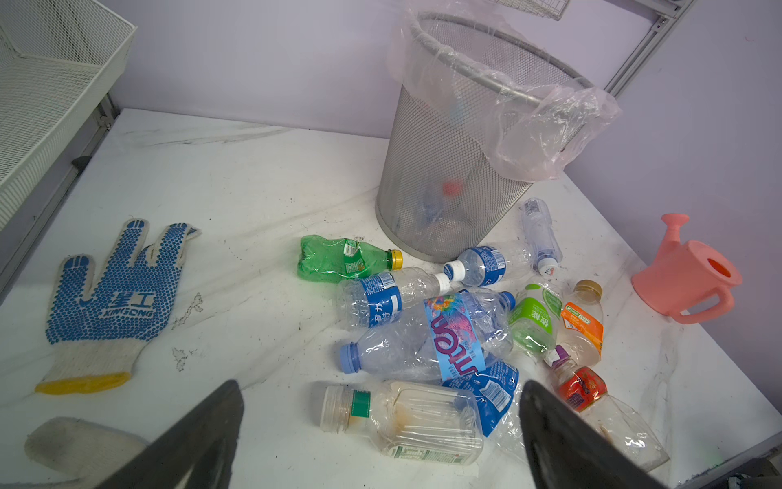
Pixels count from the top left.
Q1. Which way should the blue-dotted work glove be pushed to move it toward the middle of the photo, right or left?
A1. right

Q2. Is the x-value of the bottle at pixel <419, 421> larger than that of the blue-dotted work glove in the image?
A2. yes

